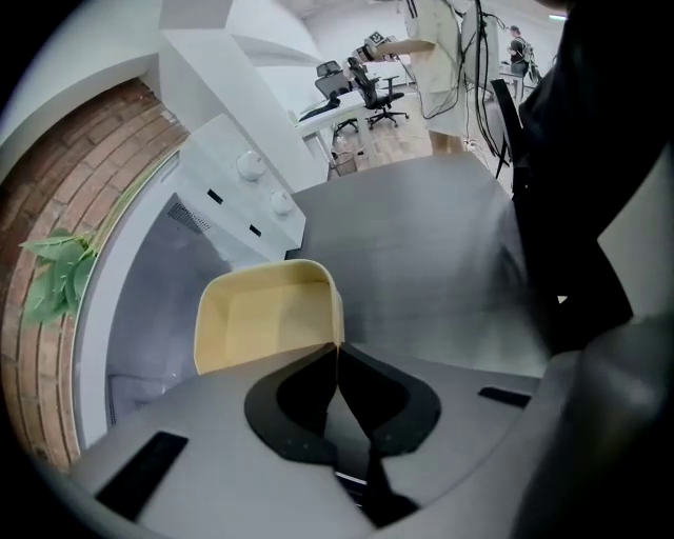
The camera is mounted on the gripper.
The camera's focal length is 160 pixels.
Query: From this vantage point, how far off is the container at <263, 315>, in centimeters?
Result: 15.5 centimeters.
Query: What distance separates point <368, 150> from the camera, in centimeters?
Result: 99.2 centimeters.
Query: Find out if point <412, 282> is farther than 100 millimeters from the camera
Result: Yes.
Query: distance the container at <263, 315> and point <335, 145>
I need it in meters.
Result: 2.460 meters.
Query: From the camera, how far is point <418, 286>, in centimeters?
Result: 20.4 centimeters.
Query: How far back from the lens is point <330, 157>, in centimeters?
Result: 167.1 centimeters.
